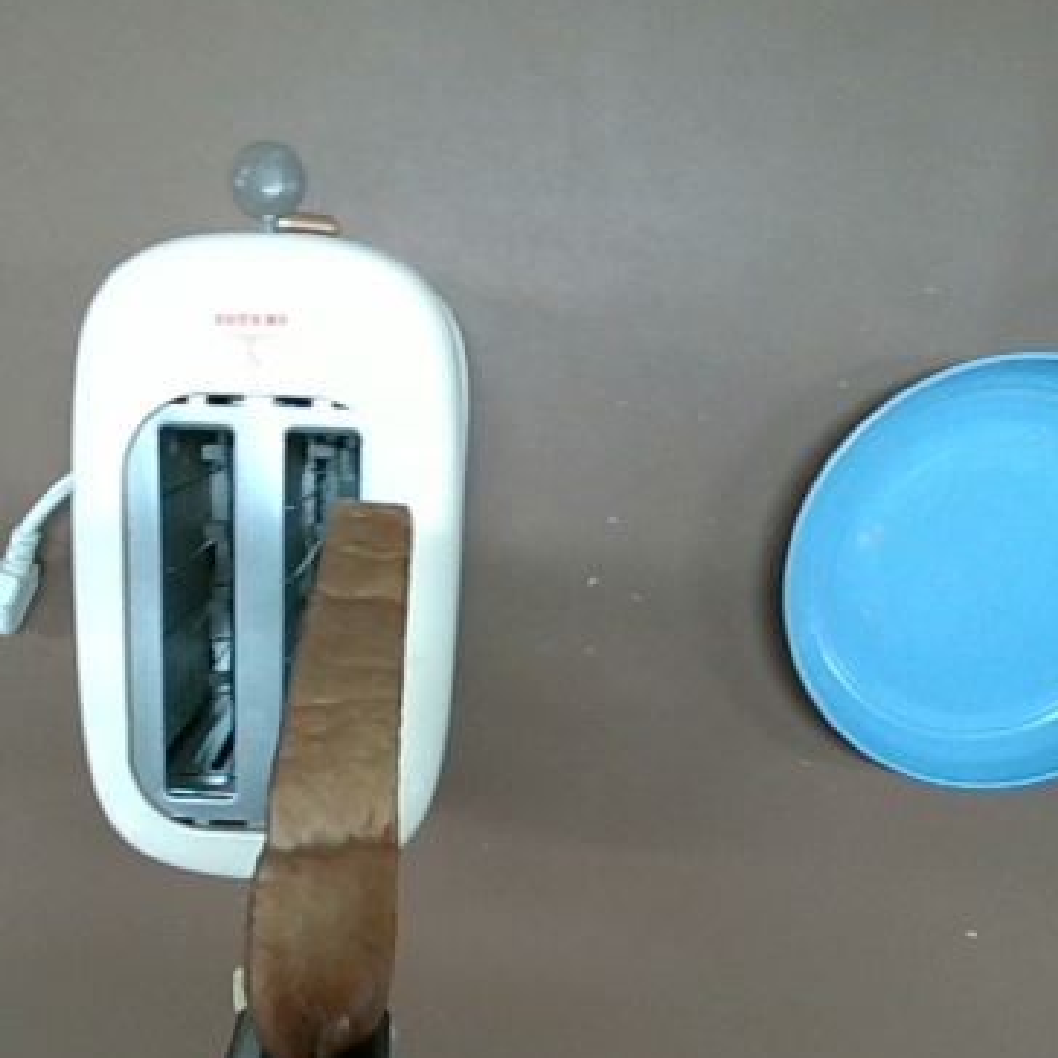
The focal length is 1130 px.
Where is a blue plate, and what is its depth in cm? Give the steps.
Pixel: (1015, 544)
Endpoints: (1011, 356), (1011, 783)
Apparent size = 783 - 356 = 427 px
Real size: about 19.6 cm
Depth = focal length * real size / apparent size = 1130 * 19.6 / 427 = 51.9 cm
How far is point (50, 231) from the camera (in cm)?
50.4
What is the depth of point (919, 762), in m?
0.530
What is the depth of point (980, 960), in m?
0.572
